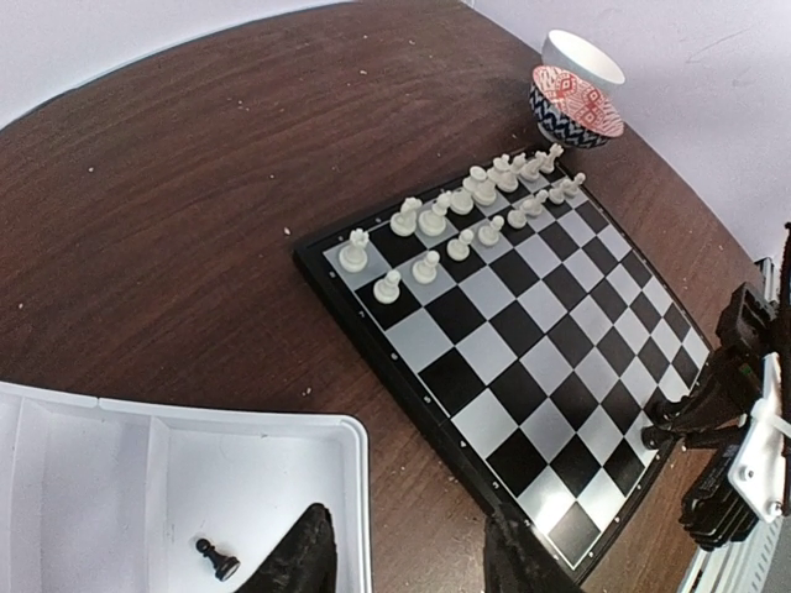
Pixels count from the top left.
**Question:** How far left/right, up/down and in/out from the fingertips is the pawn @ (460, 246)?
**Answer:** That's 3.3 cm right, 1.0 cm up and 20.9 cm forward.

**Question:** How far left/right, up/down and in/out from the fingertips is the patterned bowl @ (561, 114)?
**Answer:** That's 14.7 cm right, 11.2 cm up and 34.3 cm forward.

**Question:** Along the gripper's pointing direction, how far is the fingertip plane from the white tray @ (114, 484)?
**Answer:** Around 5.4 cm to go.

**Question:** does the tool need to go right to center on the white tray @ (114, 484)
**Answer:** No

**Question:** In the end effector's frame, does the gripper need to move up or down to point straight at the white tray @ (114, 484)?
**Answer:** In the gripper frame, the vertical direction toward the white tray @ (114, 484) is down.

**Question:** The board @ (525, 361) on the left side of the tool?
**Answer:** No

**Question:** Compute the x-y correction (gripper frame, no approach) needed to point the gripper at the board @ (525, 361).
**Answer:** The alignment correction needed for the board @ (525, 361) in the tool frame is 7.5 cm right and 5.4 cm down.

